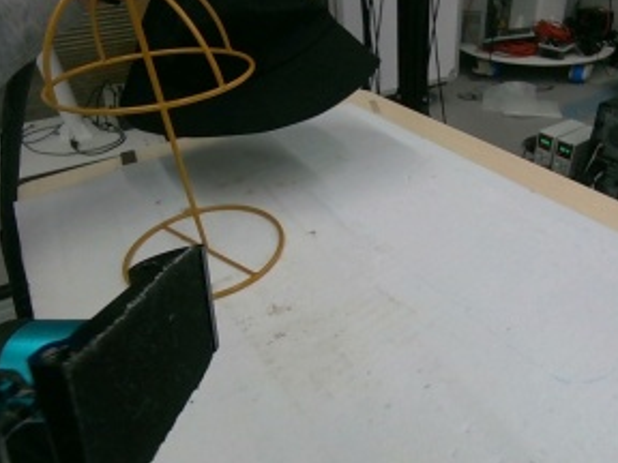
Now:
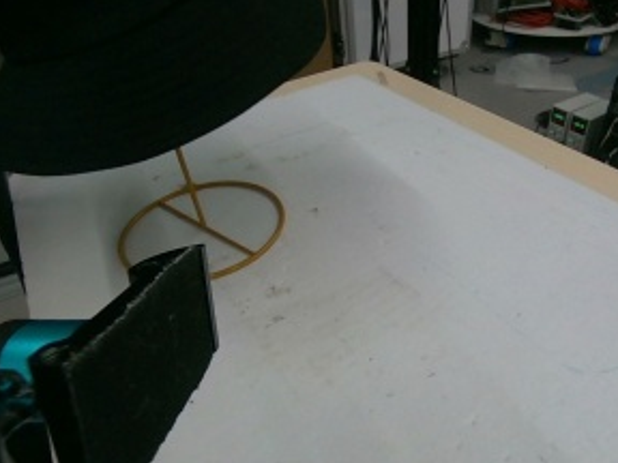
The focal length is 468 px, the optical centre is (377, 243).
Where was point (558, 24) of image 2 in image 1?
[543, 54]
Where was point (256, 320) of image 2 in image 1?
[258, 337]
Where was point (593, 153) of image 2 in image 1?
[578, 177]
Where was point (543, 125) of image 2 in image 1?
[530, 150]
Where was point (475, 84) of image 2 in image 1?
[463, 111]
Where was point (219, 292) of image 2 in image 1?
[222, 310]
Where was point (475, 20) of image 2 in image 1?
[462, 50]
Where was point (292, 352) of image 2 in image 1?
[294, 367]
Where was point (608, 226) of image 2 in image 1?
[591, 245]
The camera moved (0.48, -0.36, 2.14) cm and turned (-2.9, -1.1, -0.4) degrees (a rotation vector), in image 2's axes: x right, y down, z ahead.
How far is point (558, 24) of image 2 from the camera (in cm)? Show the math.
Same point in image 1: (543, 54)
Lens distortion: small
With the camera's turn undone = (543, 54) rotated by (2.9, 1.1, 0.4) degrees = (558, 26)
Disparity in y = 26 - 24 = 2 px, too small to triangulate
Depth by eye ≈ 290.7 cm
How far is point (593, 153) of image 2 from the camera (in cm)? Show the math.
Same point in image 1: (578, 177)
Lens distortion: small
With the camera's turn undone = (578, 177) rotated by (2.9, 1.1, 0.4) degrees = (591, 153)
Disparity in x = 591 - 593 = -2 px, too small to triangulate
Depth by eye ≈ 172.6 cm
